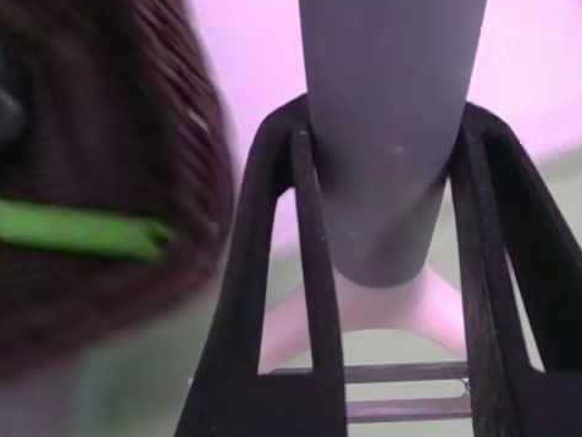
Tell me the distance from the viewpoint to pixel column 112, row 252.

12.6 in.

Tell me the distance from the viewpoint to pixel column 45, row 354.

8.8 in.

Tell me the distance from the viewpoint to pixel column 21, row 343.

8.8 in.

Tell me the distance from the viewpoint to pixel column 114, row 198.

13.1 in.

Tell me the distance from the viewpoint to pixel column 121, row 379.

12.2 in.

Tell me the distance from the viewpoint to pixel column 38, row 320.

8.9 in.

